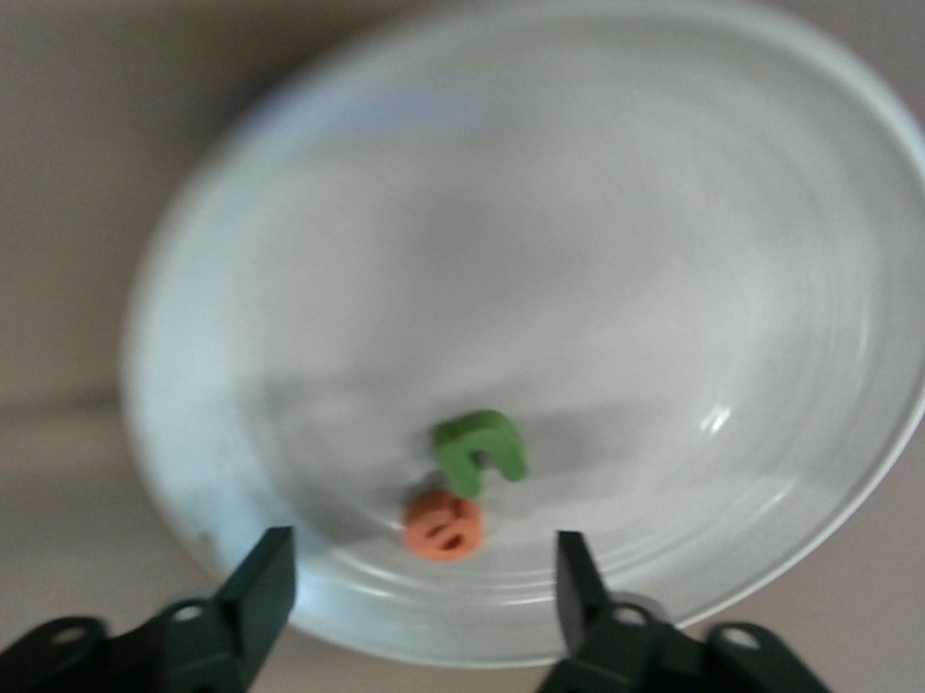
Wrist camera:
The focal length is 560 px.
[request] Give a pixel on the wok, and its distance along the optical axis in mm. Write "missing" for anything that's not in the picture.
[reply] missing
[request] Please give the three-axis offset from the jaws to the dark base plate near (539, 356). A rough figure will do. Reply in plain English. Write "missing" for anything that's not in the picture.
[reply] missing
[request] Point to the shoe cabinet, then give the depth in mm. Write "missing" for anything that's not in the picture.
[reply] missing
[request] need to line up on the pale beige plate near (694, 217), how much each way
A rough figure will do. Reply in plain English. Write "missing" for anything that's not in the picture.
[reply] Adjust 67 mm right and 95 mm up.
